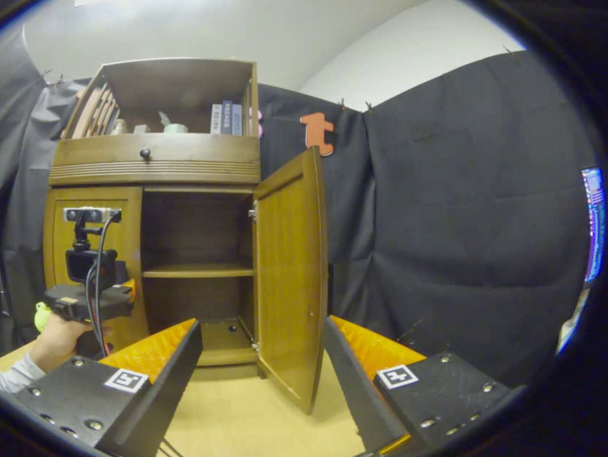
How far into the scene is the cabinet at <173, 249>, counting from the camera (m)?
Answer:
0.740
How far into the scene is the shelf at <197, 271>, counting from the camera (m)?
Answer:
0.504
How far into the scene is point <405, 274>, counting from the camera (m)?
Answer:
1.008
How far into the scene is point <109, 75>, counting from the camera (m)?
Answer:
0.433
How far into the scene is point <241, 71>, counting from the camera (m)?
Answer:
0.663
How far into the scene is point <235, 399>, counting from the camera (m)?
Answer:
0.397
Depth estimate for point <406, 329>, please. In m, please.
Answer:
0.946
Of the two, point <308, 391> and point <134, 326>, which one is farther back?
Answer:
point <134, 326>
